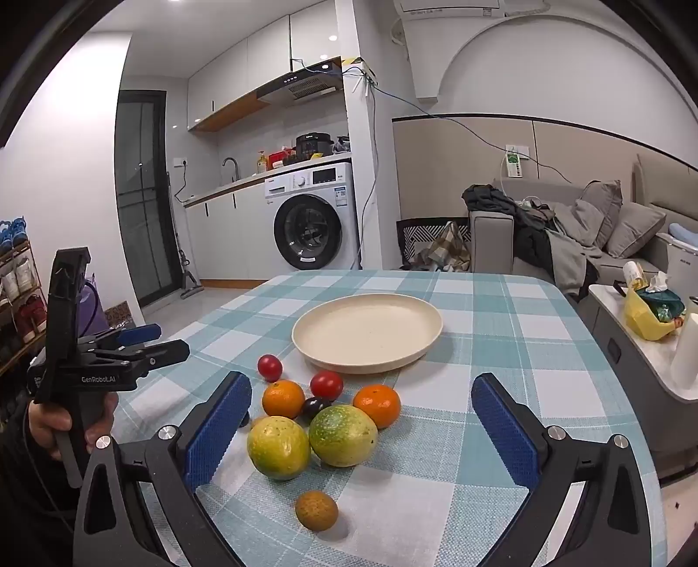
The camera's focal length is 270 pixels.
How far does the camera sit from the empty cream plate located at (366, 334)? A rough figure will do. That's 37 centimetres.
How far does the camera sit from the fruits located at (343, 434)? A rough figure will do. That's 16 centimetres.
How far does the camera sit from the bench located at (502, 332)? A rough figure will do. That's 33 centimetres.
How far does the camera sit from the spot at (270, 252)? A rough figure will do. That's 187 centimetres.
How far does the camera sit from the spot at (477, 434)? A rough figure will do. That's 19 centimetres.
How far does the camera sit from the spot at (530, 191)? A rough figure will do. That's 141 centimetres.
